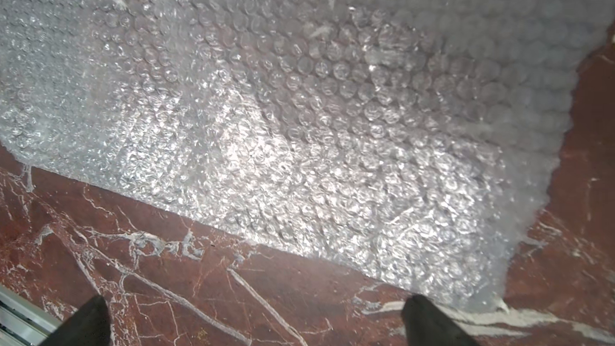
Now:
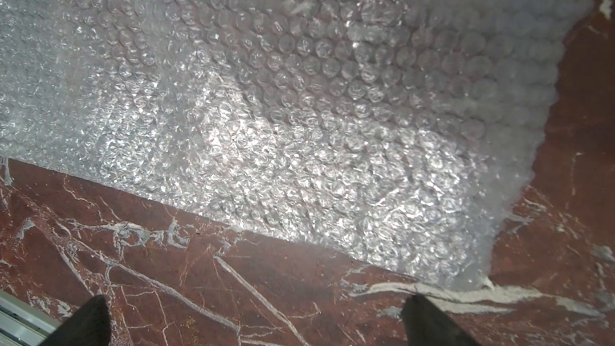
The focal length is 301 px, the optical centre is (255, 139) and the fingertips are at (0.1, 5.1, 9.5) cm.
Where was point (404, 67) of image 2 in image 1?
[420, 91]
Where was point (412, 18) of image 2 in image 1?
[428, 44]
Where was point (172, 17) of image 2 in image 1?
[196, 38]
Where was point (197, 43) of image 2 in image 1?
[219, 62]
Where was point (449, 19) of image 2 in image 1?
[465, 47]
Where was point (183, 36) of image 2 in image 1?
[206, 56]
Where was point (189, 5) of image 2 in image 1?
[213, 27]
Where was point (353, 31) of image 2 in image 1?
[370, 55]
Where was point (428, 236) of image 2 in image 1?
[442, 256]
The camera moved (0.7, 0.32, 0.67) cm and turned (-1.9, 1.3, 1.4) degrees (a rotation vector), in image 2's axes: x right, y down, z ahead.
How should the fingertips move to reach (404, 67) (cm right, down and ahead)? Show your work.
Same point in image 1: (420, 91)
Lens distortion: small, but non-square pixels can throw off triangulation
Estimated depth: about 16.2 cm
Right of the camera: about 8.0 cm
Down from the camera: about -3.6 cm
Offset = (right, down, depth) - fingertips = (8.0, -3.6, 16.2) - (0.1, 5.1, 9.5) = (7.9, -8.7, 6.7) cm
If I closed now, would that point be between the fingertips? no
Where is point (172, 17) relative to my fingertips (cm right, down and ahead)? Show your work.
Same point in image 1: (196, 38)
Lens distortion: small
Corrected for the turn = (196, 38) rotated by (1.9, -1.3, -1.4) degrees = (186, 28)
Parallax in x = 186 - 172 = 14 px
Pixels from centre = 186 - 255 = -69 px
Depth = (focal length * move right - pixels from centre * move ahead) / parallax = (301 * 0.7 - (-69) * 0.67) / 14 = (210.7 - (-46.23)) / 14 = 256.93 / 14 = 18.4 cm
Right of the camera: about -5.1 cm
Down from the camera: about -6.9 cm
Offset = (right, down, depth) - fingertips = (-5.1, -6.9, 18.4) - (0.1, 5.1, 9.5) = (-5.2, -12.0, 8.9) cm
If I closed now, would that point be between the fingertips? no
